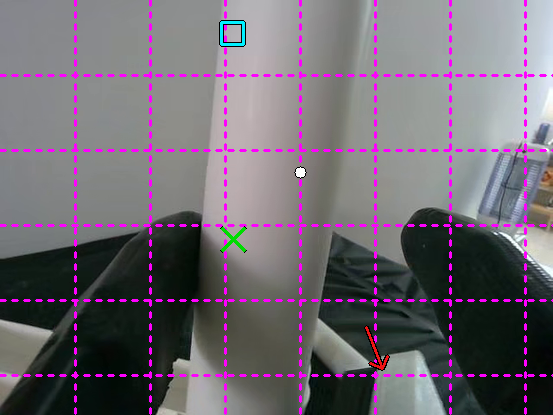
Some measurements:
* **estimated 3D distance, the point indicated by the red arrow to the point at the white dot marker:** 1.6 inches
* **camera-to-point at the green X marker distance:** 3.1 inches
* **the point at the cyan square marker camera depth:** 3.0 inches
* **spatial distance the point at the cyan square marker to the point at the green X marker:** 1.8 inches
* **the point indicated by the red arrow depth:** 2.6 inches
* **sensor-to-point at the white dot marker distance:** 3.0 inches
